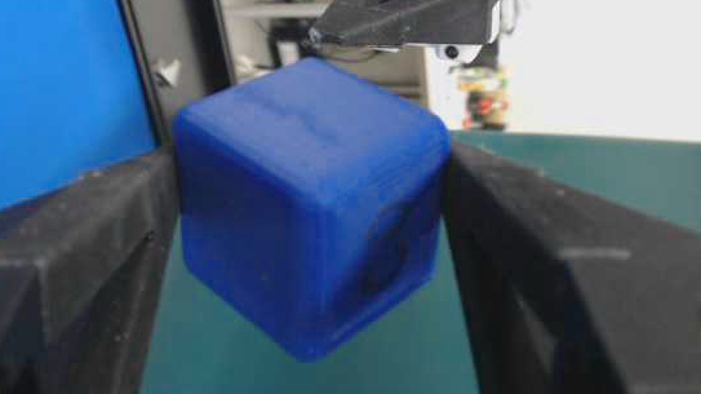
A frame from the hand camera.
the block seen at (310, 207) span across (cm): 5.4
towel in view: No
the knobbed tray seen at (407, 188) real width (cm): Knobbed tray not found
